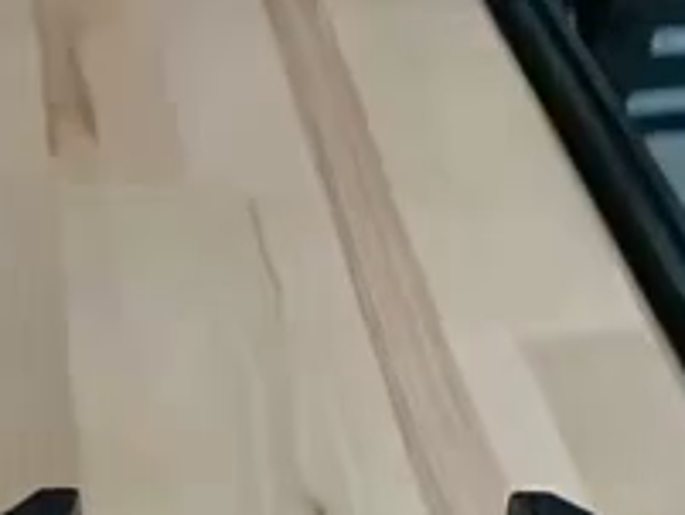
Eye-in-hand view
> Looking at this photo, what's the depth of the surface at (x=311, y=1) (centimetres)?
47.9 cm, roughly.
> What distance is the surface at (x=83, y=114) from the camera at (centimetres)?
Somewhere near 41.4 cm.
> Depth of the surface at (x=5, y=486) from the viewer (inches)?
11.8 in from the camera.
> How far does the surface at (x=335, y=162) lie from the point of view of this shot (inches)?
I'd estimate 16.2 in.
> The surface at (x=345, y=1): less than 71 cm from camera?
yes
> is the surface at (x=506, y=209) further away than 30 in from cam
no
